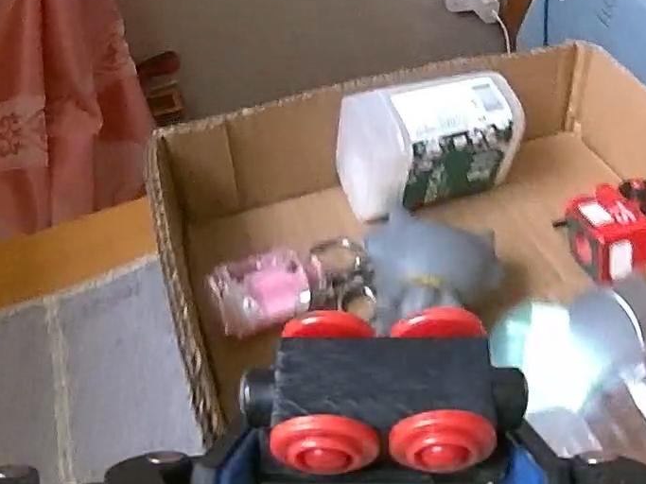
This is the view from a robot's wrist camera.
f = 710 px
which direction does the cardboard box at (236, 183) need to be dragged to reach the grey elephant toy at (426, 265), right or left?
right
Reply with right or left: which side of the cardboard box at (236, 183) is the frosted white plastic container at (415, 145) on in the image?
right
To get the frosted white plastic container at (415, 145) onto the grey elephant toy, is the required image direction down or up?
down
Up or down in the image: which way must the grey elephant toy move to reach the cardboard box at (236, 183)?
up
